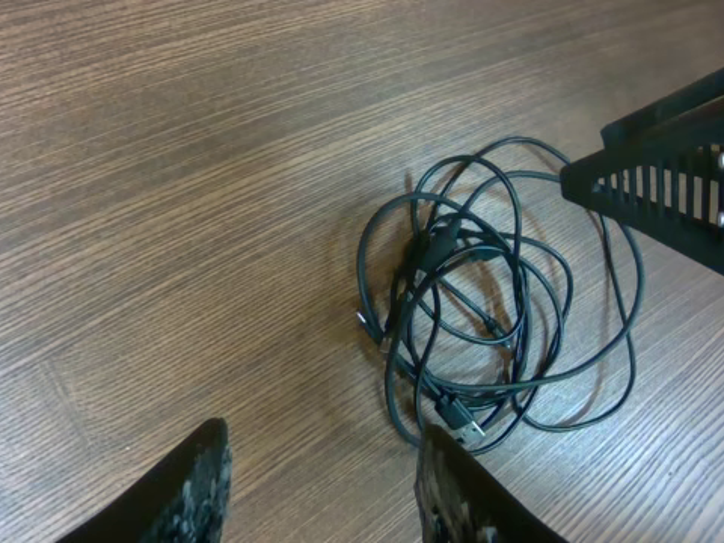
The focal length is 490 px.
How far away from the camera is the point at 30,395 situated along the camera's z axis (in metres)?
0.198

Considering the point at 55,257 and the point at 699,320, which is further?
the point at 699,320

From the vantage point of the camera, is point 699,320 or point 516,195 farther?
point 699,320

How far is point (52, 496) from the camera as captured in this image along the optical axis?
19.8 cm

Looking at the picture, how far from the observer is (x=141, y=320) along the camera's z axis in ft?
0.728

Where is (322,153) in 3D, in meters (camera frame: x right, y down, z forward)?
(-0.023, -0.067, 0.275)

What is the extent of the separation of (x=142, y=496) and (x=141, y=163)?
0.667ft

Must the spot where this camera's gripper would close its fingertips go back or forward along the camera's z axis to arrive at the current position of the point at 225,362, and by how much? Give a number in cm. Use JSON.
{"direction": "forward", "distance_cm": 14.3}

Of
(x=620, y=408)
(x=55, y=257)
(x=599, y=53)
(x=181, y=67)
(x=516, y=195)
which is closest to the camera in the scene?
(x=55, y=257)

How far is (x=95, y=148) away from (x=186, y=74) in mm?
60

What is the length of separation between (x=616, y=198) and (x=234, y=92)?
0.190 metres

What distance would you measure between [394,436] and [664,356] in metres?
0.244

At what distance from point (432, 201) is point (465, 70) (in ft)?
0.324

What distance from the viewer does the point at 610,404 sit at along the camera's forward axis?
1.171 ft

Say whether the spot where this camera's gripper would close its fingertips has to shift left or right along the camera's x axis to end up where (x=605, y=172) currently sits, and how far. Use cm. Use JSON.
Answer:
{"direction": "right", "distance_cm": 10.5}

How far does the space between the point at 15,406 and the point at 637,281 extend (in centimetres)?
40.6

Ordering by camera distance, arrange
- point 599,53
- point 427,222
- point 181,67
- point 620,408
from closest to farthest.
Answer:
1. point 181,67
2. point 427,222
3. point 620,408
4. point 599,53

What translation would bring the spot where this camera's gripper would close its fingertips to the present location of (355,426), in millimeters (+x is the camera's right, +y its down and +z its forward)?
(3, 50, 171)

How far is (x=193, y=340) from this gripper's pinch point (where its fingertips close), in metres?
0.156

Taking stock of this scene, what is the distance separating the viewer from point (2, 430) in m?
0.192

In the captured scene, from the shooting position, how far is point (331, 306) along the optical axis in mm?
267

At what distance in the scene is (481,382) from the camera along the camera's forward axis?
1.011ft

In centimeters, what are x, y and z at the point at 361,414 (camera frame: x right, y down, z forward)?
(-0.1, 7.8, 26.8)

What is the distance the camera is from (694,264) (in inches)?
16.58

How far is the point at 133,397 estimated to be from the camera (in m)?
0.217

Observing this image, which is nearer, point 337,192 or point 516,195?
point 337,192

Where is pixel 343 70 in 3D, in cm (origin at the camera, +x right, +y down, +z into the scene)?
(-1.2, -11.9, 28.8)
